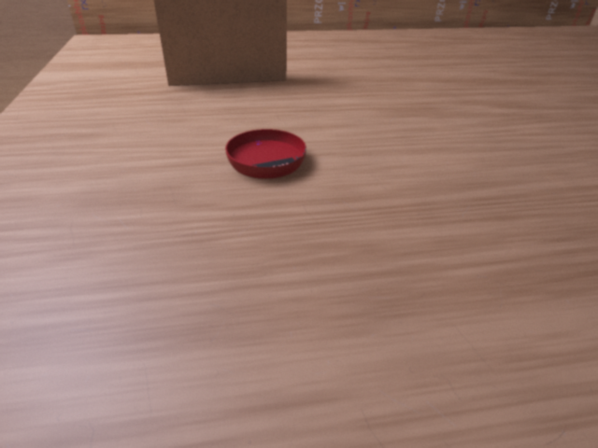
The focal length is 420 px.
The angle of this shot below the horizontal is 38°.
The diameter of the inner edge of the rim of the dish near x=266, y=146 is 71 mm.
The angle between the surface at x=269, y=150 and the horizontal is 0°.
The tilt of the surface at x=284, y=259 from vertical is 90°.
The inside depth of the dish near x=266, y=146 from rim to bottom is 11 mm.
